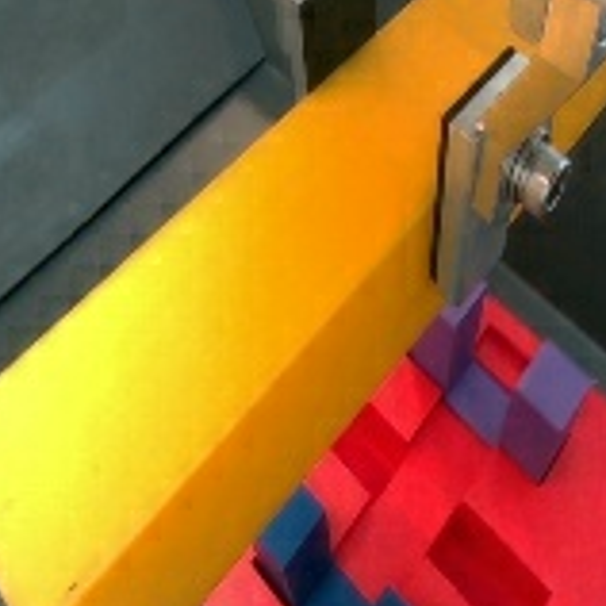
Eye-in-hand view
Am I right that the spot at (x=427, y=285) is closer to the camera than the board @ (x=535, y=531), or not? Yep.
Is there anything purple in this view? Yes, there is something purple on the right side.
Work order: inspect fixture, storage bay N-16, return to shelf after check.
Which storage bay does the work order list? Bay N-16
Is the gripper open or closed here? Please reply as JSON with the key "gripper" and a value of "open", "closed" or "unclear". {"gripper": "unclear"}
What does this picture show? A thick yellow bar with a metal bracket and bolt crosses the view above a red surface with rectangular recesses and some purple and blue blocky pieces.
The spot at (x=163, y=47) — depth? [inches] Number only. 21.7
